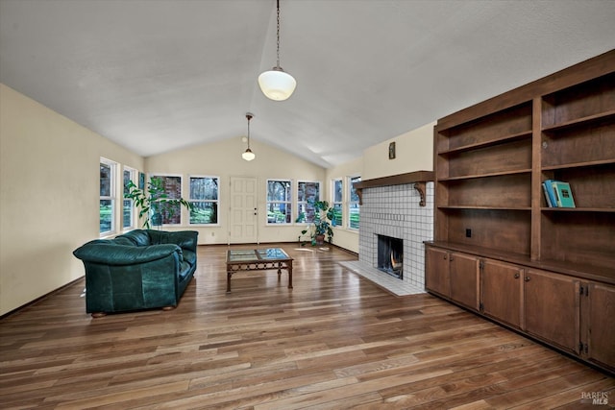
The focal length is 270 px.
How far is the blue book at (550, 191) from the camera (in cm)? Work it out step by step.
Opposite edges: (548, 179), (551, 207)
Real size ≈ 25.7 cm
Size in pixels = √((551 − 548)² + (207 − 179)²) = 28 px
Depth = focal length × real size / size in pixels = 270 × 25.7 / 28 = 247.8 cm
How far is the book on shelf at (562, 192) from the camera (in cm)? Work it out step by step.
Opposite edges: (560, 181), (566, 208)
Real size ≈ 25.1 cm
Size in pixels = √((566 − 560)² + (208 − 181)²) = 28 px
Depth = focal length × real size / size in pixels = 270 × 25.1 / 28 = 242.0 cm
